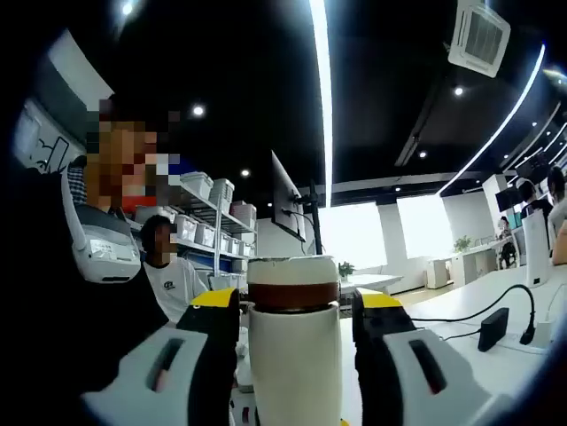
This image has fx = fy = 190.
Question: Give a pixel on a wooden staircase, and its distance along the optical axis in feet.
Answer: I can't answer that: there isn't a wooden staircase in the photo.

